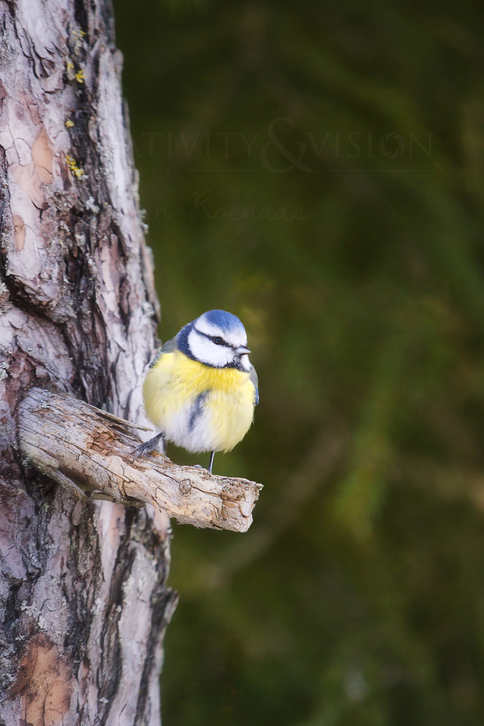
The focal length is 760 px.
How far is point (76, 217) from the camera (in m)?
0.40
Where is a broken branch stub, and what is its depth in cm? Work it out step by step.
Position in the image: (114, 470)
Edge pixels: (18, 418), (251, 520)
Span in the image = √((251 - 18)² + (520 - 418)²) = 254 px
True span ≈ 12.0 cm
Depth = focal length × true span / span in the image = 760 × 12.0 / 254 = 35.9 cm
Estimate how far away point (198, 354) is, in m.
0.44
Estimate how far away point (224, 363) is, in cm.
44.1
